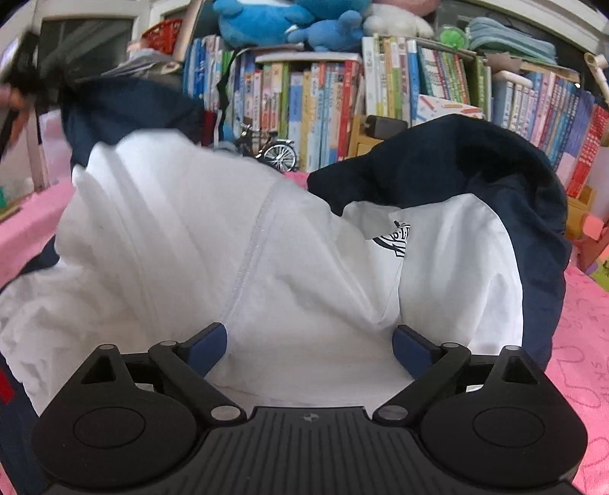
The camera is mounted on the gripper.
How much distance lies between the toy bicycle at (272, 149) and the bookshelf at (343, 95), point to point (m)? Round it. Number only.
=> 0.17
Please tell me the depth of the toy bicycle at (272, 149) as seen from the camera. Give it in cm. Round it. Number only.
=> 52
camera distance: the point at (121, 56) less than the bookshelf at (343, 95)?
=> No
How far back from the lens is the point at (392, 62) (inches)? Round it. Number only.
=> 16
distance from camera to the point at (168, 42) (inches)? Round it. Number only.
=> 17
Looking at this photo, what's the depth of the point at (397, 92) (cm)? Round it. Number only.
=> 44
